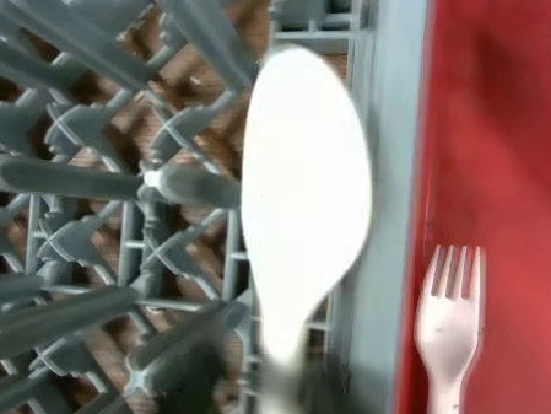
The white plastic spoon at (307, 210) — how much sideways and how much up or down to line up? A rough figure will do.
10 mm to the right and 37 mm up.
i need the depth for the white plastic spoon at (307, 210)
A rough figure will do.
84 mm.
